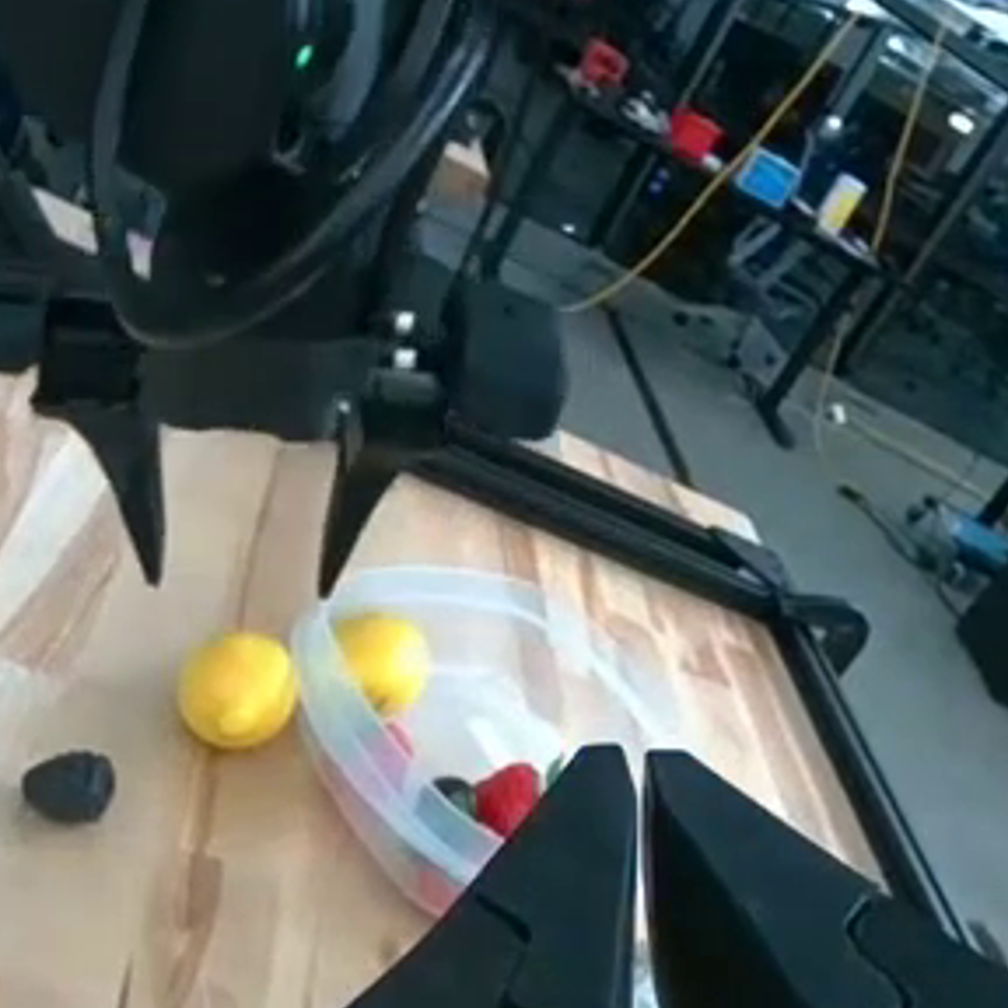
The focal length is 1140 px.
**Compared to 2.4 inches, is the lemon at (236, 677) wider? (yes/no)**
No

